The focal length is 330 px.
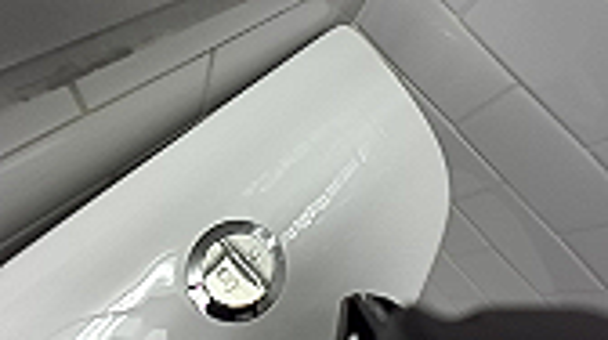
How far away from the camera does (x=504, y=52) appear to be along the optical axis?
0.27 meters

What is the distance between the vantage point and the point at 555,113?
0.27m

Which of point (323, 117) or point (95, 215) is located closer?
point (95, 215)

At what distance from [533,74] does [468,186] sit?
0.468 feet

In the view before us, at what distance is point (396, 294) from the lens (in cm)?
22.3

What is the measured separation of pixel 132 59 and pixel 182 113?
0.252 feet

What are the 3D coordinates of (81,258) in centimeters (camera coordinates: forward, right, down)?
(17.9, -12.1, 4.4)

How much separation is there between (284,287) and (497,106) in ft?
0.82

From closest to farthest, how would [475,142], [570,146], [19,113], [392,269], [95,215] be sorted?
[19,113]
[95,215]
[392,269]
[570,146]
[475,142]

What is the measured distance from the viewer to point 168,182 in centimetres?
20.7

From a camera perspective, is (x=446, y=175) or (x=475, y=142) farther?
(x=475, y=142)

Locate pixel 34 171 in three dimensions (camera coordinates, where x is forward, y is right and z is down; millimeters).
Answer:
(182, -150, -4)

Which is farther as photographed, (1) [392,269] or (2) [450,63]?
(2) [450,63]

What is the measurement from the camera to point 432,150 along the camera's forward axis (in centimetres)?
28.1

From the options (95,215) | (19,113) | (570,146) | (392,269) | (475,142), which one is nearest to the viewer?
(19,113)

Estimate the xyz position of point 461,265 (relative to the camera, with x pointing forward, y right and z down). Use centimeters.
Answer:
(46.0, 23.0, 12.4)

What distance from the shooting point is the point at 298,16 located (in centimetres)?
26.7

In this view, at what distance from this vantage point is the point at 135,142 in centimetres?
23.3

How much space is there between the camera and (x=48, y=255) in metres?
0.17

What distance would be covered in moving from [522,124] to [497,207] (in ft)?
0.36

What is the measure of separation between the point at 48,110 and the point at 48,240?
0.234 feet

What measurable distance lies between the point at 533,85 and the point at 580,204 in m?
0.12

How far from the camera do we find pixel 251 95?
25.0 centimetres
